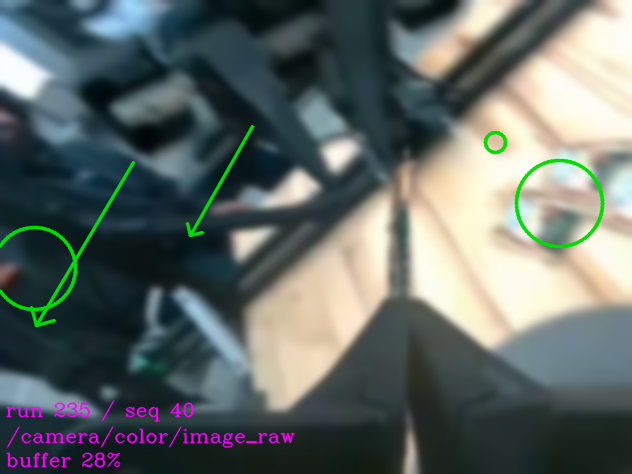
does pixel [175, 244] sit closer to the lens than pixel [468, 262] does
No.
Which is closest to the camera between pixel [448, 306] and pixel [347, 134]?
Closer: pixel [448, 306]
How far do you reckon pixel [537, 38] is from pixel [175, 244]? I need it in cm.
roughly 54.1 centimeters
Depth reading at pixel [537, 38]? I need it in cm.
About 51.8 centimeters.
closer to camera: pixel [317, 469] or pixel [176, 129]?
Pixel [317, 469].
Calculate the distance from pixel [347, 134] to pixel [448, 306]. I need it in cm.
That's roughly 36.4 centimeters.
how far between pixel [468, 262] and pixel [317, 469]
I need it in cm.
~45.1 centimeters
